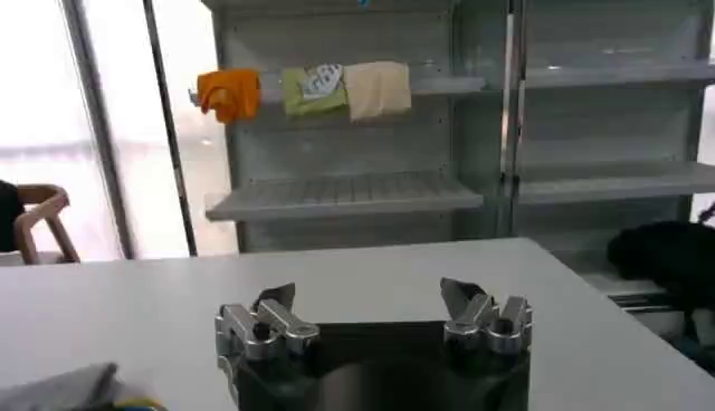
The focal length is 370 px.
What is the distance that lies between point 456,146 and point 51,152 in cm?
194.1

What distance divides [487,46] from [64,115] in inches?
75.64

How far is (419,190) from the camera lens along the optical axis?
1288 mm

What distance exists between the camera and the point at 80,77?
168.3 centimetres

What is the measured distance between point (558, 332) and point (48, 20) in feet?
7.440

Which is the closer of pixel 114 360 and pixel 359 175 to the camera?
pixel 114 360

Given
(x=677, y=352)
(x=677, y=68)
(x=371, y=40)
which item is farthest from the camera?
(x=371, y=40)

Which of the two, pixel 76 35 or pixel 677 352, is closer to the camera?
pixel 677 352

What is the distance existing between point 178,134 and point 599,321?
179.9cm

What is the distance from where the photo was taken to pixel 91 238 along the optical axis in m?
1.927

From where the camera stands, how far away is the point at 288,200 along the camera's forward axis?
1268mm

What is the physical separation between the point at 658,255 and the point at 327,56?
4.510ft

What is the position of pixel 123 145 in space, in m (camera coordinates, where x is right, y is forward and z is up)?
(-1.152, 1.771, 0.322)

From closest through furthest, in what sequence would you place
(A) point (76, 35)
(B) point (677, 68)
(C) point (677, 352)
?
(C) point (677, 352), (B) point (677, 68), (A) point (76, 35)

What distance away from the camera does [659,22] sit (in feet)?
4.706

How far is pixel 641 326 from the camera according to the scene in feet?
1.329

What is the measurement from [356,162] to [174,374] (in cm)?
124.2

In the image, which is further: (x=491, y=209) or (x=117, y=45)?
(x=117, y=45)

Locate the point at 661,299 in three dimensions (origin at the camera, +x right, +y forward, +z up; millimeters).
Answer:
(970, 1182, -282)

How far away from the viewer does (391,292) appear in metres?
0.514

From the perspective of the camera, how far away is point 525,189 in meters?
1.241

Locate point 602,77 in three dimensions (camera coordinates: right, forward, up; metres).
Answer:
(0.734, 1.115, 0.411)

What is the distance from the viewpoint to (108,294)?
0.545 meters
